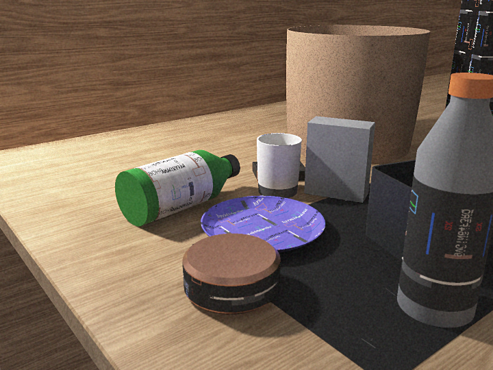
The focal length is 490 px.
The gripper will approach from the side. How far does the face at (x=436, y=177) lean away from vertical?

Roughly 0°.

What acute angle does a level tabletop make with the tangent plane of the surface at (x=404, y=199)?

Roughly 90°.

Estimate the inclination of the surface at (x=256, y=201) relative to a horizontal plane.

Roughly 40°.

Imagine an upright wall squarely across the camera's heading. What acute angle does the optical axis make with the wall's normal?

Roughly 22°.

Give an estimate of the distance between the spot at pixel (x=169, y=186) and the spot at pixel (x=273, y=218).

Roughly 12.4cm.

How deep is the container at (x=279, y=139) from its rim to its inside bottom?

Roughly 7.0cm.

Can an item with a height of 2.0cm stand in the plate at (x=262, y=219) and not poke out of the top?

No.

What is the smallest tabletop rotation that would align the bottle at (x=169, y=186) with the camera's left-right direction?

Roughly 46°.

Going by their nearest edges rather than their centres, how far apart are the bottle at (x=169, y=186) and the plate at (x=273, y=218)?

Roughly 2.0cm.

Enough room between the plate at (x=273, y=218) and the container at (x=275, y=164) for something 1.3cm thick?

Yes.

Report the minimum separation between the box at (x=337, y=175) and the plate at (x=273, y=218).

Roughly 5.5cm.

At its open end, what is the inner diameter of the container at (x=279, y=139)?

Roughly 5.3cm.

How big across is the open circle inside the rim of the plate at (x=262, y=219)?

Roughly 13.2cm.

